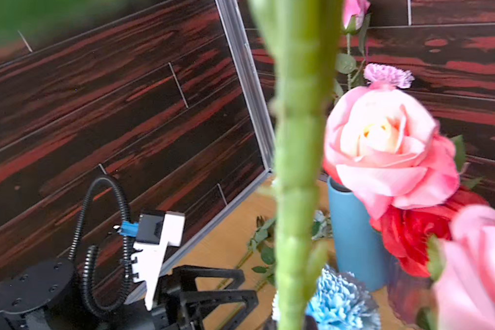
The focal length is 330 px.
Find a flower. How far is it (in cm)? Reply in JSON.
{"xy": [388, 154], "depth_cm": 20.9}
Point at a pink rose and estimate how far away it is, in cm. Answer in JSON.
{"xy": [356, 7], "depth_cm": 51.3}
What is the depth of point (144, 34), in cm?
70.6
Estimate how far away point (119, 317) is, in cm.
34.2
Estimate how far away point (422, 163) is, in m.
0.207
